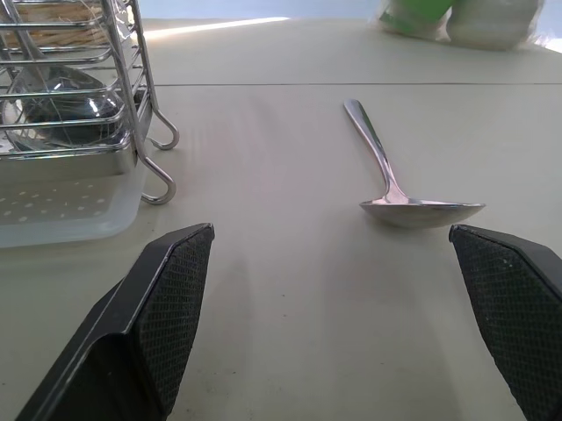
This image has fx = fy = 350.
What's the depth to the surface at (121, 138)?
Options: 24.2 cm | 41.3 cm | 14.1 cm
14.1 cm
How much more distant from the viewpoint is the surface at (277, 149) than the surface at (417, 349)?
Options: 41.7 cm | 9.8 cm | 20.3 cm
9.8 cm
Could you estimate how far the surface at (474, 233) is from the camera?
Options: 5.4 cm | 9.0 cm
9.0 cm
How far away does the surface at (175, 367) sit from the point where this was shot?
Options: 13.7 cm | 6.9 cm
6.9 cm
Which object lies further away from the lens, the surface at (525, 368) or the surface at (371, 152)?
Options: the surface at (371, 152) | the surface at (525, 368)
the surface at (371, 152)
Between the surface at (417, 349) and the surface at (525, 368), what's the distance?
Options: 3.8 cm | 1.9 cm
3.8 cm
What's the length of the vector from the surface at (474, 233) to the surface at (121, 138)?
Options: 13.1 cm | 7.5 cm
13.1 cm
